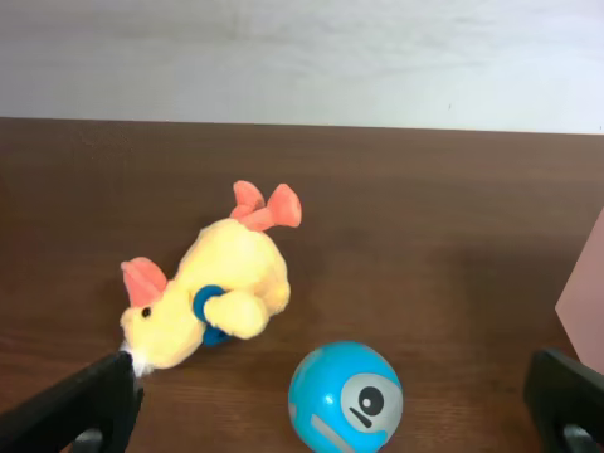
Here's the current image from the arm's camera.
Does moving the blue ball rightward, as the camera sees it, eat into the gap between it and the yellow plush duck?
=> No
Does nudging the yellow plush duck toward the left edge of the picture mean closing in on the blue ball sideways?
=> No
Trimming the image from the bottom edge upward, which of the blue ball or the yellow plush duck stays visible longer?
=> The yellow plush duck
